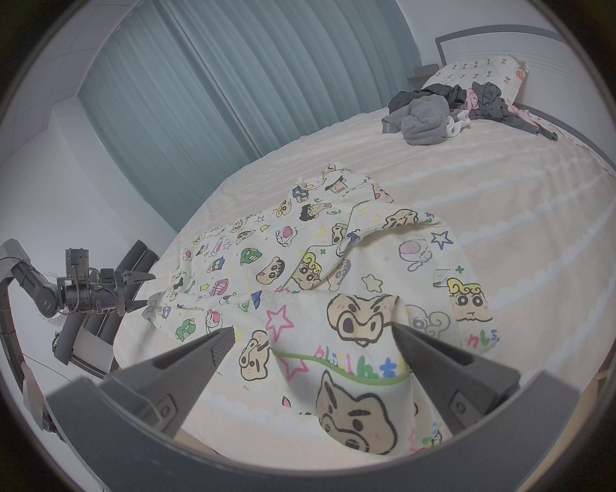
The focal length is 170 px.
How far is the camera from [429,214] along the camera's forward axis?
6.45 inches

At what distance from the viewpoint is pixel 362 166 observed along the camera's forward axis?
346 millimetres

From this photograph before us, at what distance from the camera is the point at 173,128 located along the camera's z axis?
110.7 centimetres

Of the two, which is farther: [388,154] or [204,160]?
[204,160]

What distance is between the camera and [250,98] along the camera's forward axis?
3.395 ft

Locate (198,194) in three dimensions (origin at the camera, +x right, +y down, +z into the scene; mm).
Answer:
(-1251, -600, 1645)

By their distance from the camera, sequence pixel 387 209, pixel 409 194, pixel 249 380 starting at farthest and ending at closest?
1. pixel 409 194
2. pixel 387 209
3. pixel 249 380

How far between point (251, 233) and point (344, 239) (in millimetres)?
217

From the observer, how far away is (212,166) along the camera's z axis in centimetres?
144.0

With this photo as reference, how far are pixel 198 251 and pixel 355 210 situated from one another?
0.452 m

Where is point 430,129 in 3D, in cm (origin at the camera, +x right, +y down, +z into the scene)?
(28.3, -27.1, 27.7)

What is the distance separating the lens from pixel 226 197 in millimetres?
736

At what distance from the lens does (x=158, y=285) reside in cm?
43.8

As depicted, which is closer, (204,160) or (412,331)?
(412,331)

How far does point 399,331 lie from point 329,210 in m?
0.214

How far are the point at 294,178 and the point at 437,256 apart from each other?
0.441 meters

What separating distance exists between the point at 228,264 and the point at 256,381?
231 mm

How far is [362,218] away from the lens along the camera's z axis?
208 millimetres

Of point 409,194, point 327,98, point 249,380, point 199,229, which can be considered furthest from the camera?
point 327,98

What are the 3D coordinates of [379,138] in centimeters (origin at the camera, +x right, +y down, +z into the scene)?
(22.0, -33.4, 43.2)

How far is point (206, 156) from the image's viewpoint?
4.459 ft

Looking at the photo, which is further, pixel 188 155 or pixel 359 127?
pixel 188 155

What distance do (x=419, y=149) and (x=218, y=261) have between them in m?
0.518
